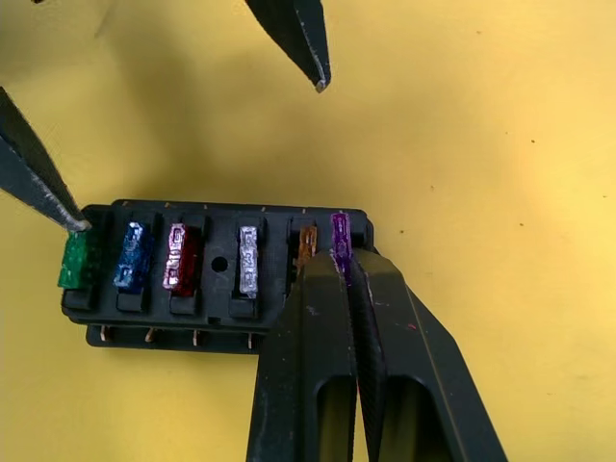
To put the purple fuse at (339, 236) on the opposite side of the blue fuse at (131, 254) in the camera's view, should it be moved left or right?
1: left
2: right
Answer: 1: left
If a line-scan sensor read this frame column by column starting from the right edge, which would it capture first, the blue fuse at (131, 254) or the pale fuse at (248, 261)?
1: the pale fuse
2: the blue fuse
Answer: 1: the pale fuse
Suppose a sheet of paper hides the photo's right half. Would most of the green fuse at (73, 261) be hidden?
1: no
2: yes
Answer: 1: no
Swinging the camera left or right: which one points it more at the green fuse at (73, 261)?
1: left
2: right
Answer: 1: left
